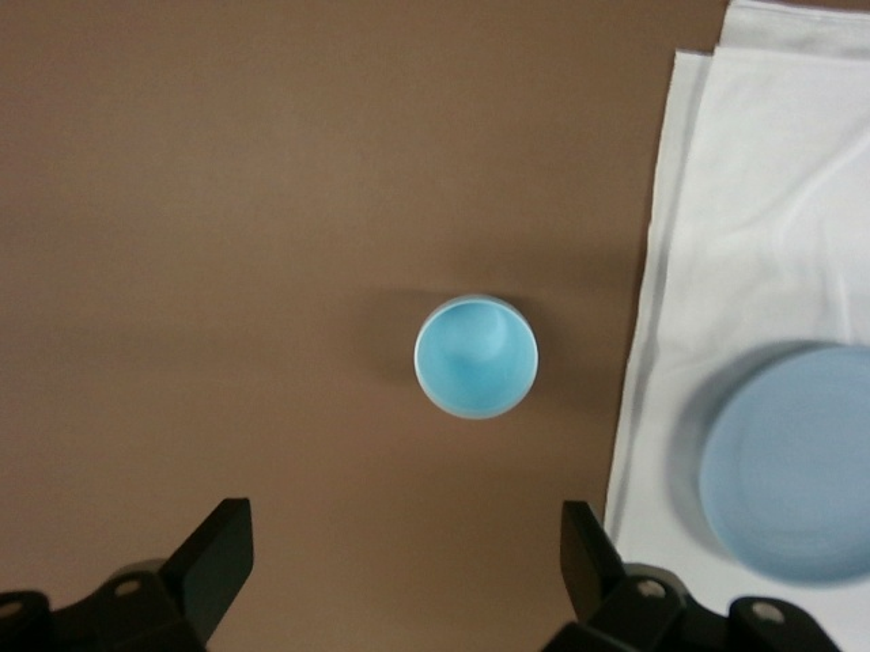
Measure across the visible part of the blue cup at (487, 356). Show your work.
Real size ≈ 8.1 cm
Opposite edges: (415, 356), (537, 356)
Apparent size = 537 - 415 = 122 px
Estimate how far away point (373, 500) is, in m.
0.433
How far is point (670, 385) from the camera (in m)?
0.406
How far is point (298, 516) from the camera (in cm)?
43.7
